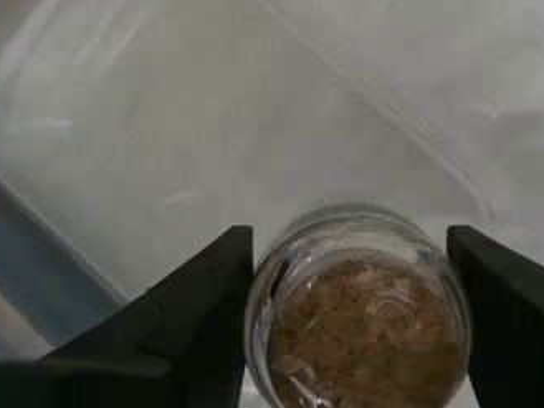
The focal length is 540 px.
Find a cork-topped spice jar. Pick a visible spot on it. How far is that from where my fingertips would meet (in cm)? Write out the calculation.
Where the fingertips would meet: pixel (351, 249), depth ≈ 11.0 cm
Cork-topped spice jar: pixel (357, 314), depth ≈ 7.4 cm
Forward = object depth - fingertip depth = 7.4 - 11.0 = -3.6 cm
Right of the fingertips ≈ -0.2 cm
Down from the fingertips ≈ 0.3 cm
Distance = sqrt(forward^2 + right^2 + down^2) = sqrt((-3.6)^2 + (-0.2)^2 + 0.3^2) = 3.6 cm
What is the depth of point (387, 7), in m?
0.18
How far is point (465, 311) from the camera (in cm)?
8.2
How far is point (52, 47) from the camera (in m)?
0.20
